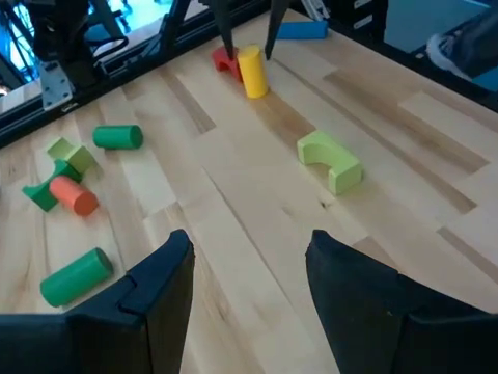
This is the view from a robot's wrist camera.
Prompt: From the hand camera, give the yellow cylinder near <250, 57>'s vertical offset from the gripper centerline. Use mm.
Response: up: 68

Prompt: gripper to the green cylinder near <73, 281> move?? left right up down fwd back
Use mm.
Response: left: 147, down: 131, forward: 169

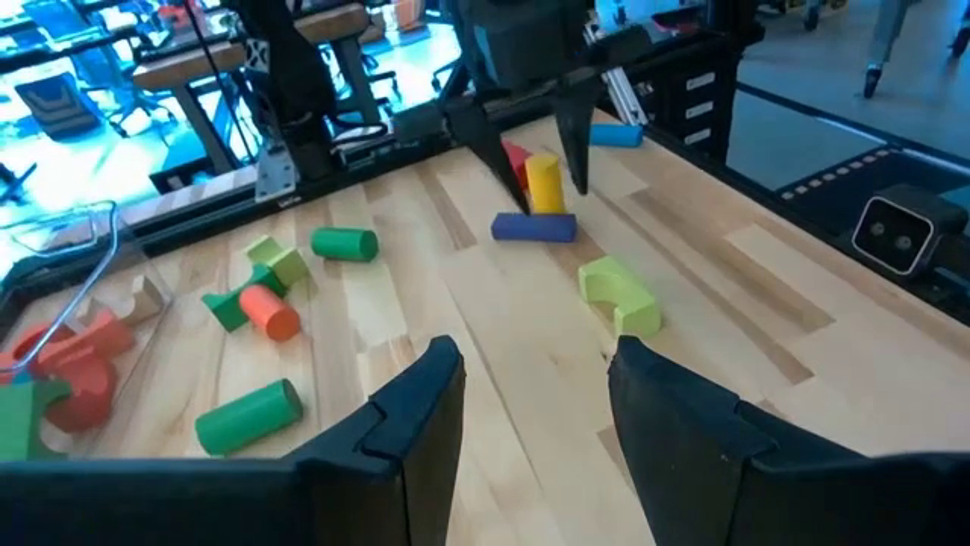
Prompt: From the hand camera, give the green cylinder near <258, 414>'s vertical offset from the gripper centerline. Use mm.
Response: down: 142

